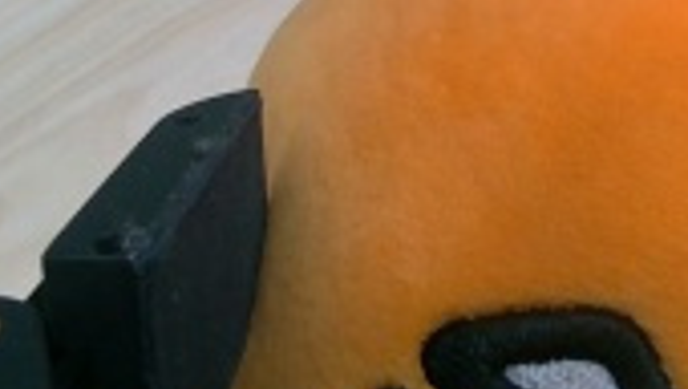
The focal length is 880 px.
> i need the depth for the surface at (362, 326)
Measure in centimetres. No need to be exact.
9cm.
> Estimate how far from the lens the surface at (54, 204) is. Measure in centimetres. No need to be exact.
20cm.
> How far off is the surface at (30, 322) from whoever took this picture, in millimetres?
69mm.
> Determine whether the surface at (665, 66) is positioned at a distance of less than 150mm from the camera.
Yes.
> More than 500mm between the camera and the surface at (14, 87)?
No.
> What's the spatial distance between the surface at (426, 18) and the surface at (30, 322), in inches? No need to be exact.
2in.
